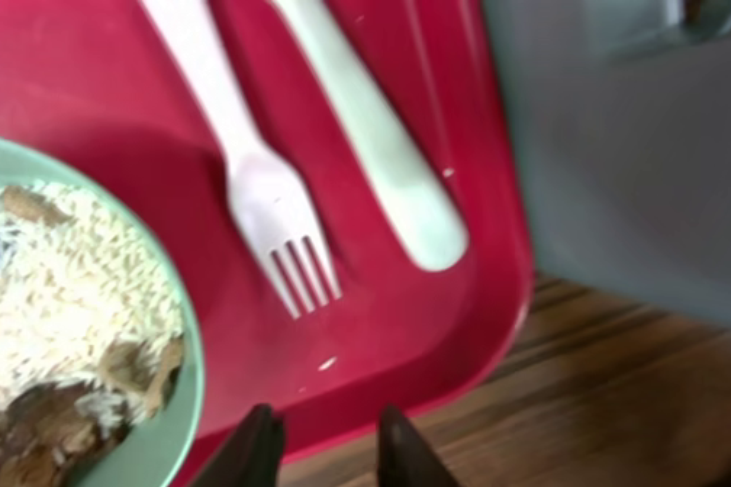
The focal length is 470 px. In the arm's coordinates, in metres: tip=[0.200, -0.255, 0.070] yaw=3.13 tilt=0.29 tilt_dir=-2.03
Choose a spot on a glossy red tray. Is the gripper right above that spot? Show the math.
Glossy red tray: at (47, 73)
Where the gripper would land: (299, 313)
Error right in the picture ≈ -0.079 m
Error up in the picture ≈ 0.080 m
Picture right, in the arm's axes = (cos(yaw), sin(yaw)) = (cos(3.13), sin(3.13)) = (-1.000, 0.012)
Picture up, in the arm's axes = (-sin(yaw), cos(yaw)) = (-0.012, -1.000)
Move = error right × picture right + error up × picture up = -0.079 × (-1.000, 0.012) + 0.080 × (-0.012, -1.000) = (0.078, -0.081) m
Goal = tip + move = (0.200, -0.255) + (0.078, -0.081) = (0.278, -0.336) m
Distance to move = √(0.078² + (-0.081)²) = 0.112 m
Lined up (within 0.02 m)? 0.112 ≥ 0.02, so no
